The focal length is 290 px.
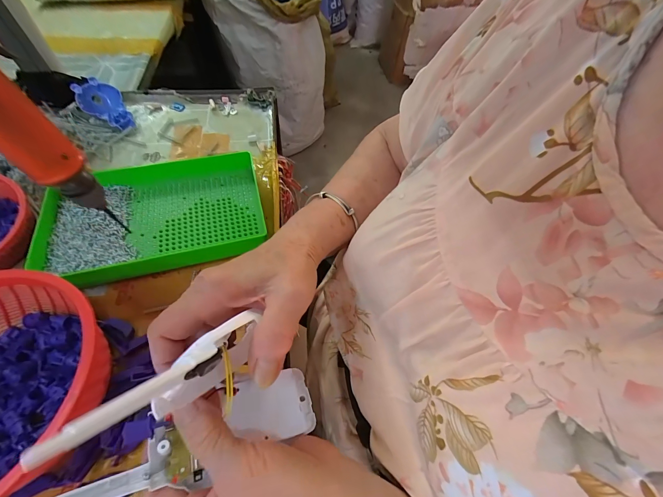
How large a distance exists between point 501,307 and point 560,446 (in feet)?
0.201

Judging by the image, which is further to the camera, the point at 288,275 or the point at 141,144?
the point at 141,144

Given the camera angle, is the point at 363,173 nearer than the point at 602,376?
No

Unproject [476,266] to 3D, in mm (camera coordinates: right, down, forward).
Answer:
(83, 10, 168)

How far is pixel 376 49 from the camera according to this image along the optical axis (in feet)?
6.856

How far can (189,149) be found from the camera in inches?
17.75

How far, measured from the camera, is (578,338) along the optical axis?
12.9 cm

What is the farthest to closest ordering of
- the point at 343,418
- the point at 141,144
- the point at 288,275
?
the point at 141,144
the point at 343,418
the point at 288,275

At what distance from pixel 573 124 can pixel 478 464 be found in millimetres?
171

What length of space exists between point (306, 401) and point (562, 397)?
17.2 centimetres

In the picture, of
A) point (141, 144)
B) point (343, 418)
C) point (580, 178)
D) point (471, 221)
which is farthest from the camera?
point (141, 144)

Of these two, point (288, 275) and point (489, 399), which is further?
point (288, 275)

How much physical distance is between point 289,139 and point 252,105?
0.829 metres

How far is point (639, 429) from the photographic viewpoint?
108 millimetres

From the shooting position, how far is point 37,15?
723mm

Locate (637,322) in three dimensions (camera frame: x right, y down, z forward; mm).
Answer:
(120, 29, 115)

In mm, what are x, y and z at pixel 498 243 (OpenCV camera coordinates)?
(92, -3, 162)

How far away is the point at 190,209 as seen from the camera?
1.238 ft

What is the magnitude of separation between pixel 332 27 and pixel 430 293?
87.60 inches

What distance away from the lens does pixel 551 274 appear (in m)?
0.143

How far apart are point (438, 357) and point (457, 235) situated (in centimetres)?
7.3

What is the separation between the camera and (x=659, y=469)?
10.2 centimetres

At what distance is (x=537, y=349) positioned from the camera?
0.454ft
